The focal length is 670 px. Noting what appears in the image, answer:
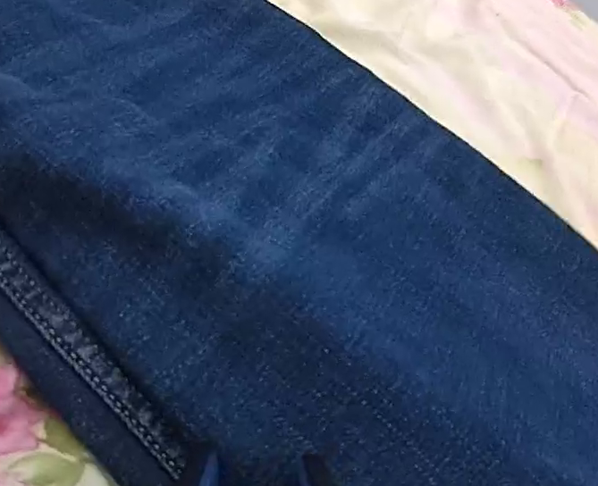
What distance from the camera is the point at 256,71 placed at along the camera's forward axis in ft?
0.88

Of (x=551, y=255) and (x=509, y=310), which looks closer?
(x=509, y=310)

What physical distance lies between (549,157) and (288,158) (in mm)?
202

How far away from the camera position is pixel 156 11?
27.2 cm

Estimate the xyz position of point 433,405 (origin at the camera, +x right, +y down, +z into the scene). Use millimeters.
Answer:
(39, 46, 187)

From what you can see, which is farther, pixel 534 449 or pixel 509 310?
pixel 509 310

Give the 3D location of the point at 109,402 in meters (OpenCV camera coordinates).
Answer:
(-0.047, 0.039, 0.157)

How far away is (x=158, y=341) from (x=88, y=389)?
22 millimetres

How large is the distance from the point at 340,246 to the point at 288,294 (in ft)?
0.12

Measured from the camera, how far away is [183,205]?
0.636 feet

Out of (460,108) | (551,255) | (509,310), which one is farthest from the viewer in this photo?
(460,108)

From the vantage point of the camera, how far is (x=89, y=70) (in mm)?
230

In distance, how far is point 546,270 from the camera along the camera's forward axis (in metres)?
0.26

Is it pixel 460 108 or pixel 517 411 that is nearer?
pixel 517 411

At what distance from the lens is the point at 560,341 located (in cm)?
23.7

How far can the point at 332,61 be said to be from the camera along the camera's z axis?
0.29 meters

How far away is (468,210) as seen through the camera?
264 mm

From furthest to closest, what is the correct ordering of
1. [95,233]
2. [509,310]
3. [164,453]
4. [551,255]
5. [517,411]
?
[551,255] > [509,310] > [517,411] > [95,233] > [164,453]

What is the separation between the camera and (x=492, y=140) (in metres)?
0.35

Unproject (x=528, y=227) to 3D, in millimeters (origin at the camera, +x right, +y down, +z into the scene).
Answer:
(97, -8, 272)

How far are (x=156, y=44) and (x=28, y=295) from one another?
13.1 centimetres

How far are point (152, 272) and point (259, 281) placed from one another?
0.099 ft

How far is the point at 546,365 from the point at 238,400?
121 mm
